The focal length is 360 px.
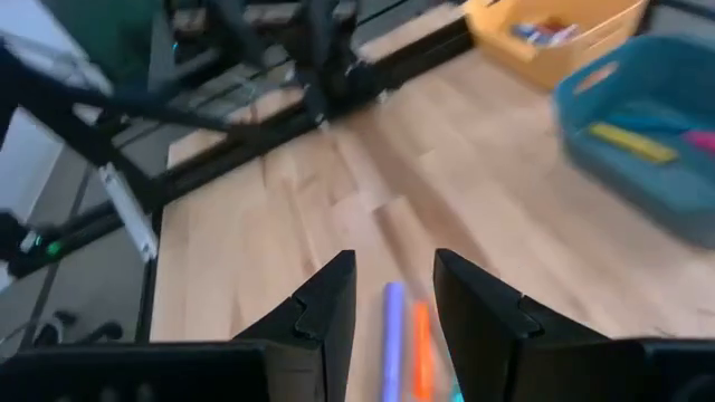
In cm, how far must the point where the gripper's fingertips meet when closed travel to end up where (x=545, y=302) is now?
27.1

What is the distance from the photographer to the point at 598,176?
0.36 m

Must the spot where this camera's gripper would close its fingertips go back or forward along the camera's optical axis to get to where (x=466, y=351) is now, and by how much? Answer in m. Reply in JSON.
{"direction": "back", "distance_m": 0.029}

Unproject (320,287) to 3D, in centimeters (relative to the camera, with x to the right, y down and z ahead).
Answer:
(-1.0, 1.9, 7.9)

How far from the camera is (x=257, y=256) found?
1.559ft

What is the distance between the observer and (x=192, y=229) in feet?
1.82

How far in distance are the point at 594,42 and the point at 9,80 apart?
699 millimetres

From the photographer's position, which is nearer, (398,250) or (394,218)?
(398,250)

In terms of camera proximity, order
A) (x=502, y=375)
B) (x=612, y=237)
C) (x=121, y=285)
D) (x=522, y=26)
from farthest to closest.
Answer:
(x=121, y=285), (x=522, y=26), (x=612, y=237), (x=502, y=375)

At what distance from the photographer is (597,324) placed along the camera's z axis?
0.976 feet

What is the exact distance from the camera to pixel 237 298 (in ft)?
1.45

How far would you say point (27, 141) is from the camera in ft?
9.83

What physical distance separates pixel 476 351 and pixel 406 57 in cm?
63.1

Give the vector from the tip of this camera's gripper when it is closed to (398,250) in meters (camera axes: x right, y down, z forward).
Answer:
(0.028, 0.036, 0.299)

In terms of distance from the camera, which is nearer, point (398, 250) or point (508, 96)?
point (398, 250)

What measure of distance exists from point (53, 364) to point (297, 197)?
48.9cm

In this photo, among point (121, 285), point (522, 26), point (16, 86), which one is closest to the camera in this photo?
point (16, 86)

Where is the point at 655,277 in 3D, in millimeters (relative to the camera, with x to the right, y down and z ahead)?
(247, 64, 304)

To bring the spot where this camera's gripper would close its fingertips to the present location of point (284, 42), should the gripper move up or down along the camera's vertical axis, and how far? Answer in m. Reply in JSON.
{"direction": "up", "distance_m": 0.186}

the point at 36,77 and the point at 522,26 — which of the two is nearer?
the point at 36,77

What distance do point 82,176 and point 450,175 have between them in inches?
137.36

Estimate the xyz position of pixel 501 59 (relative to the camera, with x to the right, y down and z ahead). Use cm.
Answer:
(20.2, -21.1, 53.2)

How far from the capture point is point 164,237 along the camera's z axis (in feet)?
1.86

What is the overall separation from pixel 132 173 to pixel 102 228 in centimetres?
13.7

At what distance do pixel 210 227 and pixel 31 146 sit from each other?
363.3cm

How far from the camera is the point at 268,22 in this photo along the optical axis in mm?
350

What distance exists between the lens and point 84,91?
18.56 inches
